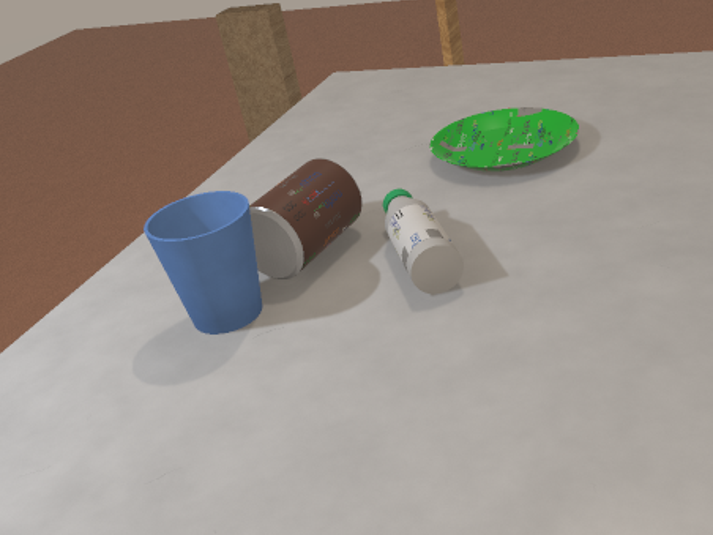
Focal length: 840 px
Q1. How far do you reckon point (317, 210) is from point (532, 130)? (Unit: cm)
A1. 32.3

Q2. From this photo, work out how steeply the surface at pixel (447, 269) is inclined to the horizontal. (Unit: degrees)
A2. 90

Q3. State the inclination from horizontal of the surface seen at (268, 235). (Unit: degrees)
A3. 90

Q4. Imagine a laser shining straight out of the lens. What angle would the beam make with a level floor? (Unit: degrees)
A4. 29

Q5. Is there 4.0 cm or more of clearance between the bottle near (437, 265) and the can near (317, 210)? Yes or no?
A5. No

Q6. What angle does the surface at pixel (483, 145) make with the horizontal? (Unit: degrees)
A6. 0

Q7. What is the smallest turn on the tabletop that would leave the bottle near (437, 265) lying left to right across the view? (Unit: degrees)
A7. 79

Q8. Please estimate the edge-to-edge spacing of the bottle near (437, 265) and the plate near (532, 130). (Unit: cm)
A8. 8.8

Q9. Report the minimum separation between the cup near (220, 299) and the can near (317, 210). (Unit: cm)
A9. 1.7

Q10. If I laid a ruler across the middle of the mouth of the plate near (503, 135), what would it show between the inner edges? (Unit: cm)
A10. 15.8

